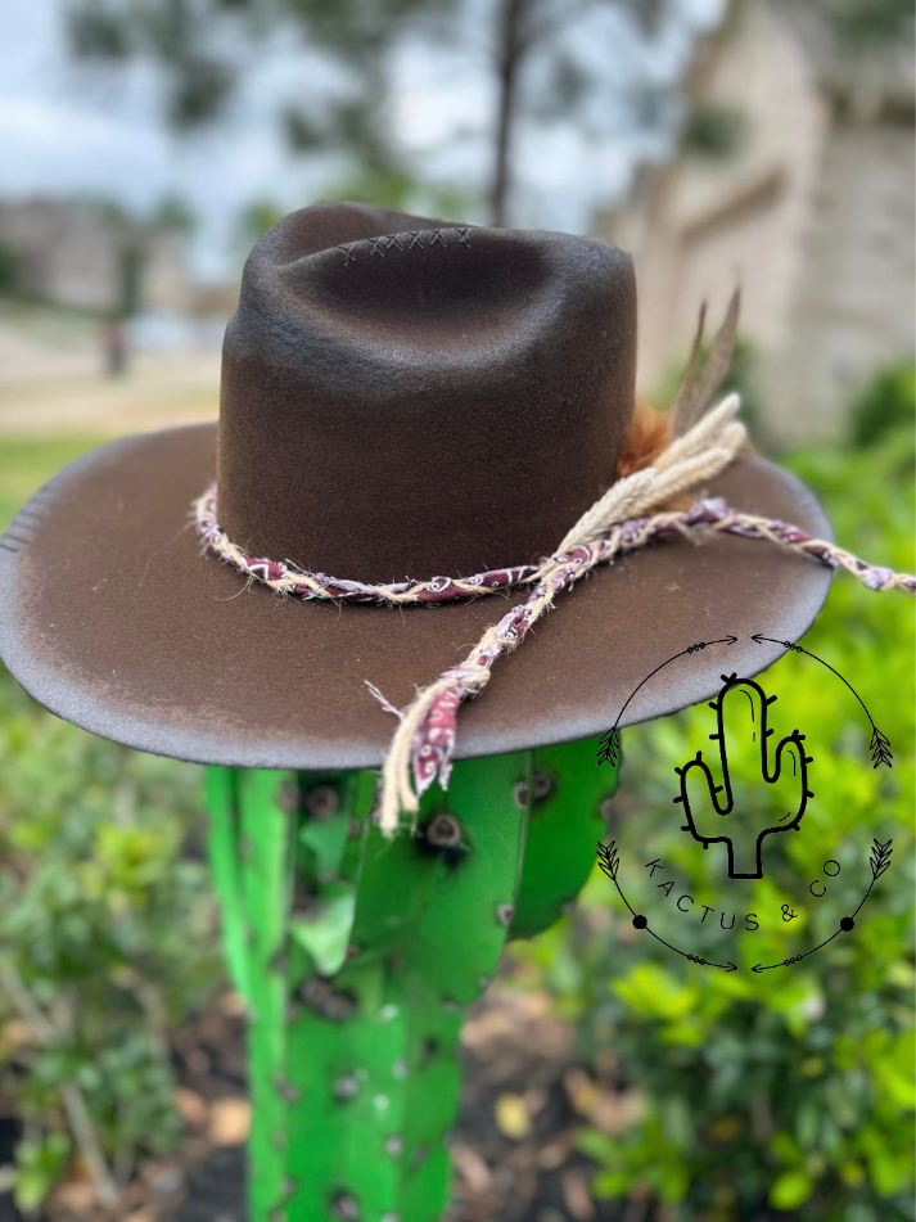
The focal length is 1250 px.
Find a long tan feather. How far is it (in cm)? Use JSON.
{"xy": [711, 370], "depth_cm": 60.9}
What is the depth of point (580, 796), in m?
0.56
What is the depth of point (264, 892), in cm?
59.9
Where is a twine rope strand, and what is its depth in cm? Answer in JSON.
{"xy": [549, 580], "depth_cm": 50.4}
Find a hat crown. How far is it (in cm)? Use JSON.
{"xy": [419, 393], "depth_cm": 48.6}
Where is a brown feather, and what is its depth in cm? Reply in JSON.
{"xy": [644, 438], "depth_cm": 57.2}
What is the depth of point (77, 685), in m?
0.48
